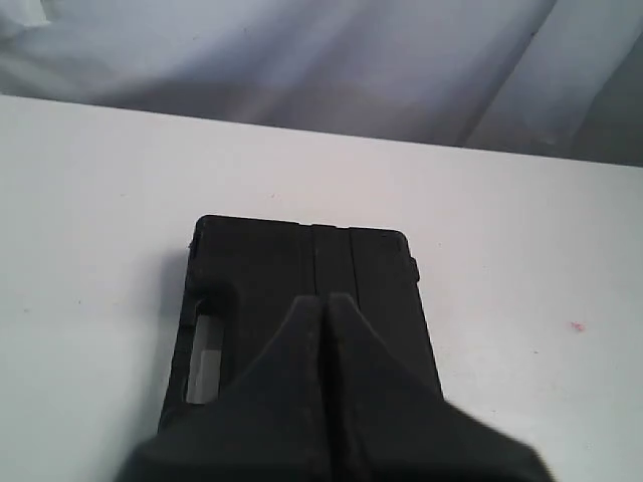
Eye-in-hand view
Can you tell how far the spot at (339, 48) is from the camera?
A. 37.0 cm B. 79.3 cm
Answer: B
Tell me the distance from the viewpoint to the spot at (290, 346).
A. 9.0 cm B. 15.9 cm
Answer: A
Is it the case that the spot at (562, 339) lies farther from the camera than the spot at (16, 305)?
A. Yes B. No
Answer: A
